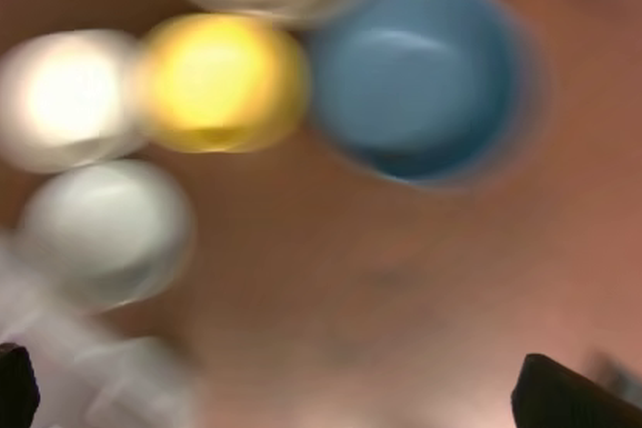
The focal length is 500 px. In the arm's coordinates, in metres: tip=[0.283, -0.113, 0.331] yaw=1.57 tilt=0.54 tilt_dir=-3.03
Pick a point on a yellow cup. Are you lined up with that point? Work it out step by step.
Yellow cup: pixel (221, 68)
Where the gripper would land: (295, 290)
Error right in the picture ≈ -0.067 m
Error up in the picture ≈ 0.197 m
Picture right, in the arm's axes = (cos(yaw), sin(yaw)) = (cos(1.57), sin(1.57)) = (0.001, 1.000)
Picture up, in the arm's axes = (-sin(yaw), cos(yaw)) = (-1.000, 0.001)
Move = error right * picture right + error up * picture up = -0.067 * (0.001, 1.000) + 0.197 * (-1.000, 0.001) = (-0.197, -0.067) m
Target = tip + move = (0.283, -0.113) + (-0.197, -0.067) = (0.086, -0.180) m
Distance to move = sqrt((-0.197)^2 + (-0.067)^2) = 0.208 m
Lined up (within 0.02 m)? 0.208 >= 0.02, so no
